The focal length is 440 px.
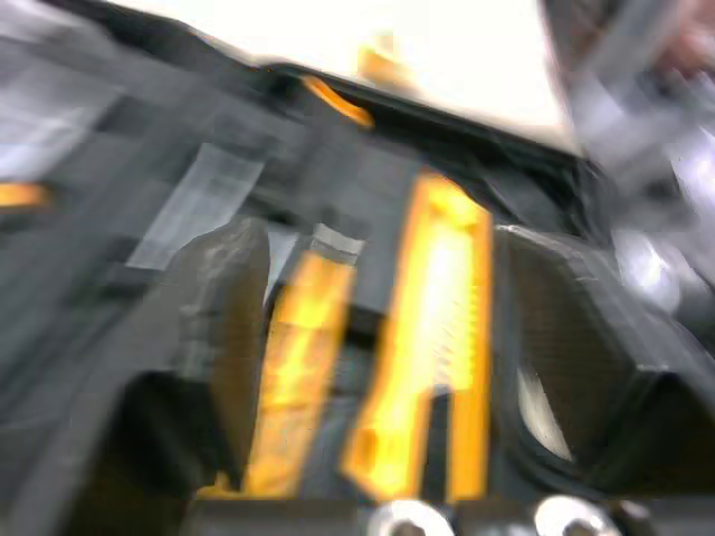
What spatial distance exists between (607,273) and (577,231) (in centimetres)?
17.8

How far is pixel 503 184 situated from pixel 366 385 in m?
0.152

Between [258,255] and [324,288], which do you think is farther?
[324,288]

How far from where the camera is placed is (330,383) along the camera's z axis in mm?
152

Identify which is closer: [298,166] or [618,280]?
[618,280]

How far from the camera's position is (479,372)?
16.1 cm

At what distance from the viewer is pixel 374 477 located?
5.29 inches

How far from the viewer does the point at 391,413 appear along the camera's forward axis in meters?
0.146

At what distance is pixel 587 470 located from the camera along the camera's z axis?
0.068m

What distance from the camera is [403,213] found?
210mm

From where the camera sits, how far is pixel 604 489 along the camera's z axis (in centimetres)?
6.8

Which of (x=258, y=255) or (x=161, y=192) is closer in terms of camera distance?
(x=258, y=255)

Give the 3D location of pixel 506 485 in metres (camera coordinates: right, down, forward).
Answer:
(0.047, 0.068, 0.137)

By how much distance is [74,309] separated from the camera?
5.79 inches

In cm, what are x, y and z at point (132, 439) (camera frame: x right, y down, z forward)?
(-3.1, 2.3, 6.0)

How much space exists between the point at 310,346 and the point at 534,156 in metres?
0.188

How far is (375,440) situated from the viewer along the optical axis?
141 millimetres

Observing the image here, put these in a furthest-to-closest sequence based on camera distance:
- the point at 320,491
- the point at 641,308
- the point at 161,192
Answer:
the point at 161,192 > the point at 320,491 > the point at 641,308

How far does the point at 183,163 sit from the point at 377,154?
9.7cm

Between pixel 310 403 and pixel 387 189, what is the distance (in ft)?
0.380

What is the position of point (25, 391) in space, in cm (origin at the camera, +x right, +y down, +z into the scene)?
(-9.8, 3.6, 12.8)

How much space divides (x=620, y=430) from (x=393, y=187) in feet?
0.566

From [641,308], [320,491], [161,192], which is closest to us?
[641,308]
